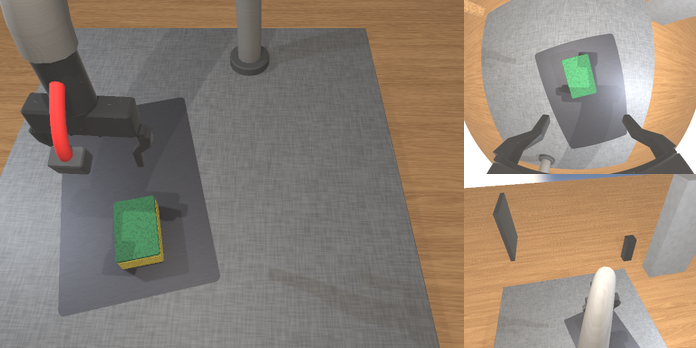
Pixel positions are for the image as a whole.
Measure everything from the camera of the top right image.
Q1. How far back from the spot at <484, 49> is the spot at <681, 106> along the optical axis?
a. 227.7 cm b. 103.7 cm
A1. b. 103.7 cm

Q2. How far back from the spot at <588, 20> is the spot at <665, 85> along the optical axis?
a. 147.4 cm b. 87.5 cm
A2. b. 87.5 cm

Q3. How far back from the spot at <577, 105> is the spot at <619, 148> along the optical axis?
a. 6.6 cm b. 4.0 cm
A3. a. 6.6 cm

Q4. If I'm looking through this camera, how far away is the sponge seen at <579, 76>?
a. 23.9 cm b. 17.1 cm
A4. a. 23.9 cm

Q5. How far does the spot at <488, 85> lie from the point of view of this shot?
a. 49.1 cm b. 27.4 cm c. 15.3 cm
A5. b. 27.4 cm

